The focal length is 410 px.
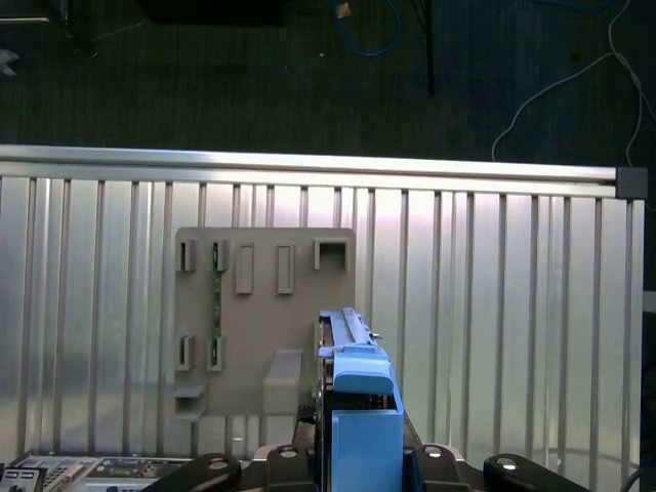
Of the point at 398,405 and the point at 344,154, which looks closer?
the point at 398,405

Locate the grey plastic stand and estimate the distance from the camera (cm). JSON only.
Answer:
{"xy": [264, 309], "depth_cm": 46.4}

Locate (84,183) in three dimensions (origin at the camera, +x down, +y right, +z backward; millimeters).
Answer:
(-79, -285, -469)

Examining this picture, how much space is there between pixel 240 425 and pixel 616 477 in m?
0.458

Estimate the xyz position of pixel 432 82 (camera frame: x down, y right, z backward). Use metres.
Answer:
(-0.543, 0.334, -1.299)

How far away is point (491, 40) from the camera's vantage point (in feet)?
4.343

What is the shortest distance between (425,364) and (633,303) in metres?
0.268

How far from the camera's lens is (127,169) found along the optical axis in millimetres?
469

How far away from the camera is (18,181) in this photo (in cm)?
46.7

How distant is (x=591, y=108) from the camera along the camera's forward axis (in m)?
1.328

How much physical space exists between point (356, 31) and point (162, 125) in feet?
2.267

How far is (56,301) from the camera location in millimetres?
467

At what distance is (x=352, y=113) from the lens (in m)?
1.294

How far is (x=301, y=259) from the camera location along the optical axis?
466 millimetres

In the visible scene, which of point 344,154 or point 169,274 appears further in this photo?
point 344,154

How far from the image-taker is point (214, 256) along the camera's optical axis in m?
0.451

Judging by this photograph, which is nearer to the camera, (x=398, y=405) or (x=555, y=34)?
(x=398, y=405)

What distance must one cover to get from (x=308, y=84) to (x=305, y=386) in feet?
3.535
